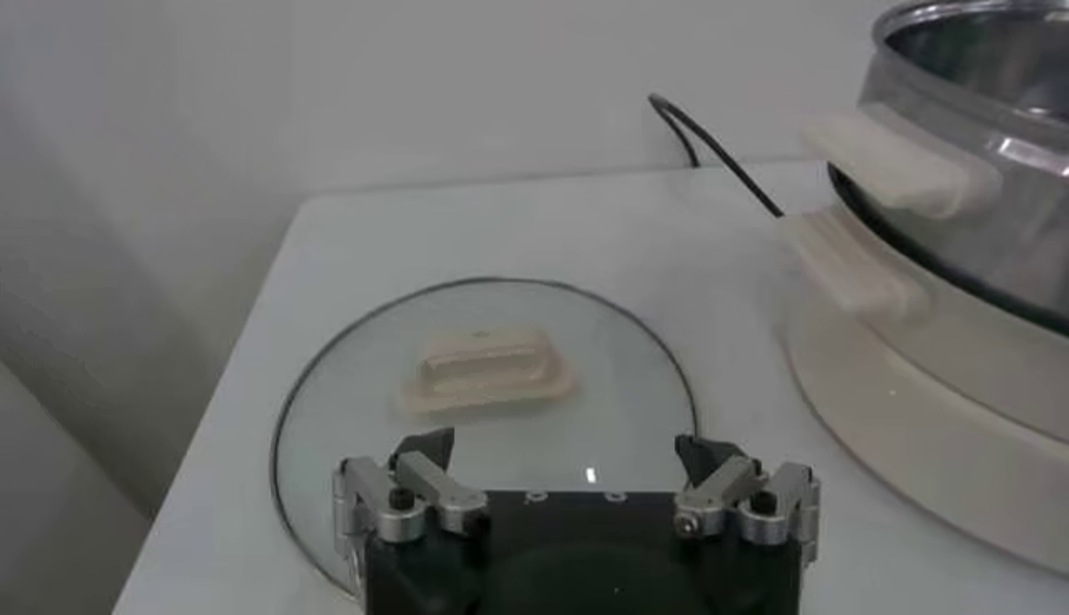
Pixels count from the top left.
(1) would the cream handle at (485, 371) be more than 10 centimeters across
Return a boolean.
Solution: False
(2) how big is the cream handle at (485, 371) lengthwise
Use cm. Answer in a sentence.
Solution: The actual length of the cream handle at (485, 371) is close to 9.3 centimeters.
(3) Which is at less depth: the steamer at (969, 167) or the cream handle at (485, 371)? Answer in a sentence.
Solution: The steamer at (969, 167) and the cream handle at (485, 371) differ in depth, and the closer of them is the steamer.
